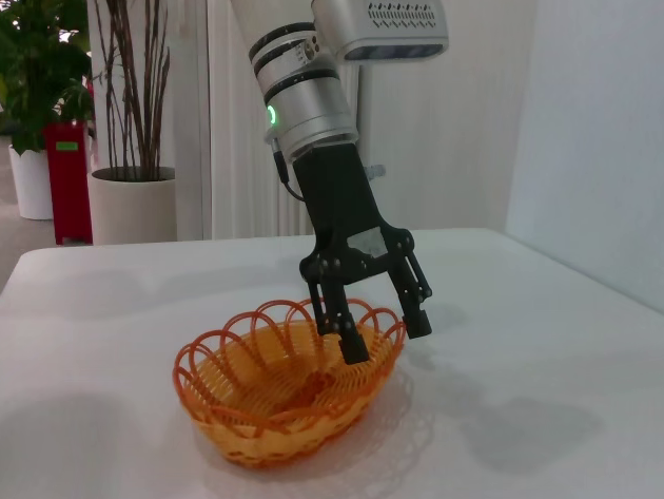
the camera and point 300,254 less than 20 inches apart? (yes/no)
No.

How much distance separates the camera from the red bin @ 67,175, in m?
Approximately 2.608 meters.

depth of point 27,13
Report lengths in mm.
Approximately 2258 millimeters.

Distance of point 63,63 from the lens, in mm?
Approximately 2357 millimeters.

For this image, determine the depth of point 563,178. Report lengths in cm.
Approximately 74.8 centimeters.

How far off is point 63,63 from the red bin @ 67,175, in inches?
Approximately 18.2 inches.

